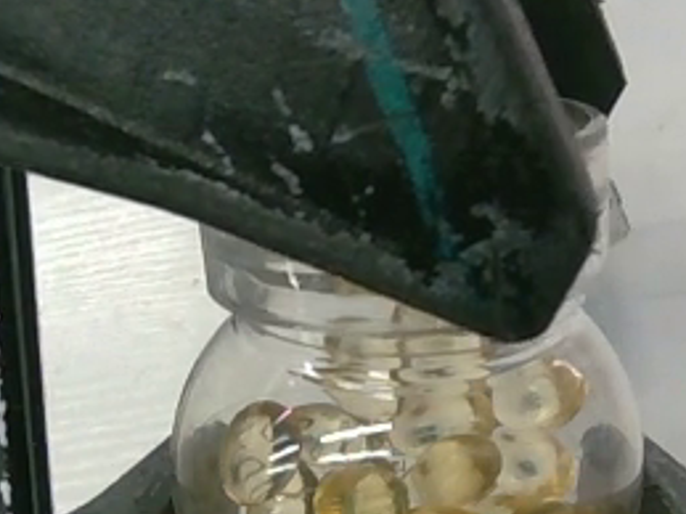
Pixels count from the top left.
Input: distance the spot at (602,75) and the spot at (64,165)
Measure in inches. Roughly is fine. Leave out the unit.
Output: 3
Input: How far are the spot at (390,290) and the spot at (321,502) from each other, in inches? Roughly is fine. Leave out the unit.
Output: 1
Input: In this picture, how far from the camera is the spot at (390,290), in inches? Roughly is fine. Leave out the unit.
Output: 3
Input: the depth at the spot at (321,502), in inches? Roughly is fine. Leave out the unit.
Output: 4
Input: Tell which is farther away: the spot at (64,165) or the spot at (602,75).
Output: spot at (602,75)
Input: What's the distance to the spot at (131,290) from the camera position, in inches? Roughly is fine. Leave out the unit.
Output: 15
Input: What's the depth of the spot at (157,364) in this frame, in inches? Roughly is fine. Leave out the unit.
Output: 14
Input: What distance is the spot at (86,411) from the camera at, in inches? Roughly is fine. Leave out the unit.
Output: 14
